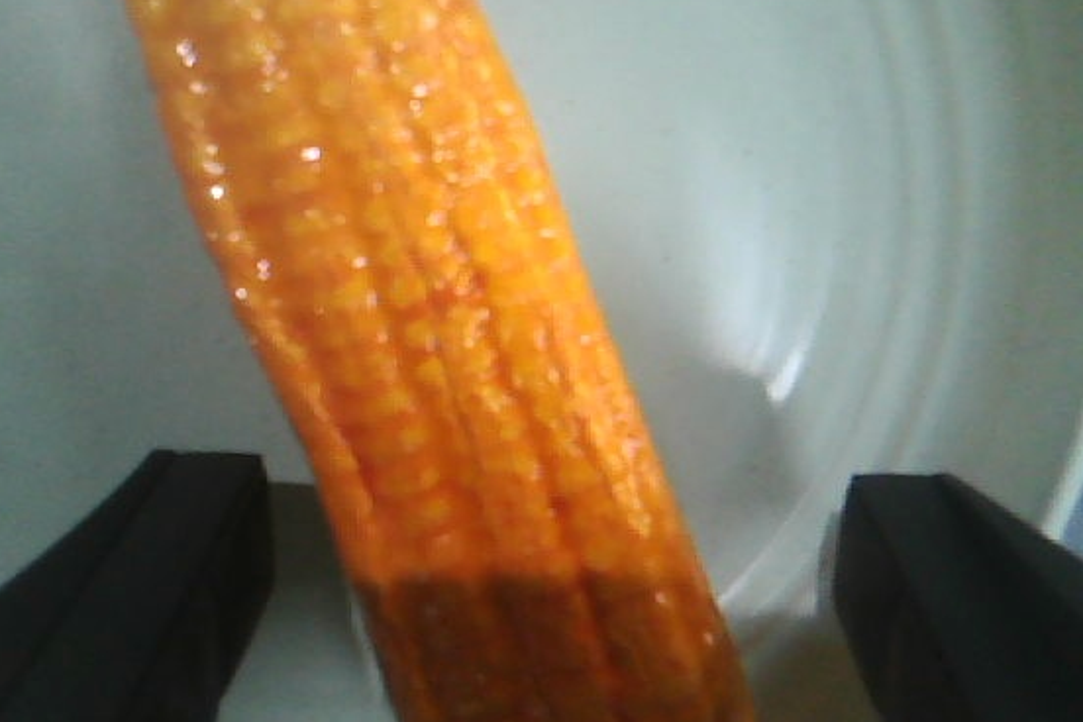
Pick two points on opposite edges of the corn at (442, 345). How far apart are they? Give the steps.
True size: about 3.5 cm
Edges: (285, 406), (591, 289)
Size in pixels = sqrt((591 - 285)^2 + (406 - 289)^2) = 328 px
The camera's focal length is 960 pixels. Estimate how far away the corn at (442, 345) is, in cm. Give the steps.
Depth = focal length * true size / size in pixels = 960 * 3.5 / 328 = 10.2 cm
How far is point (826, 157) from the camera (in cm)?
14.4
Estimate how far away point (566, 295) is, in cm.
10.5
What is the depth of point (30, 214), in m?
0.13
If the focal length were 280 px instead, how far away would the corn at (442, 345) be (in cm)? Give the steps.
Depth = focal length * true size / size in pixels = 280 * 3.5 / 328 = 3.0 cm
